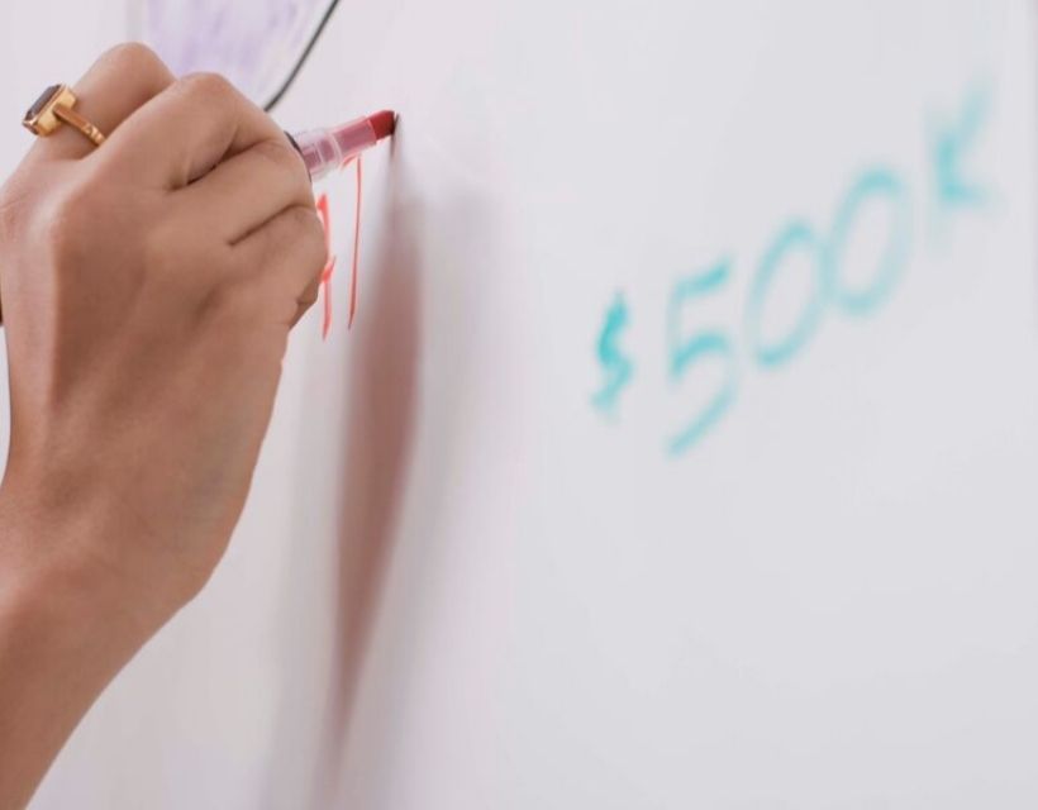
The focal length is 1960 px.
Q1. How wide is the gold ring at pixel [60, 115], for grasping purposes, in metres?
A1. Just about 0.016 m.

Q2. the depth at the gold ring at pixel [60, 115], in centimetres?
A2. 61.0 cm.

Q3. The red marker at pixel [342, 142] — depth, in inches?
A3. Somewhere near 24.6 in.

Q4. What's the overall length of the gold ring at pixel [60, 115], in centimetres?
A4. I'd put the gold ring at pixel [60, 115] at 2.4 cm.

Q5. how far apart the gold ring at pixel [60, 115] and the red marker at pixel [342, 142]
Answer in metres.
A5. Best guess: 0.088 m.

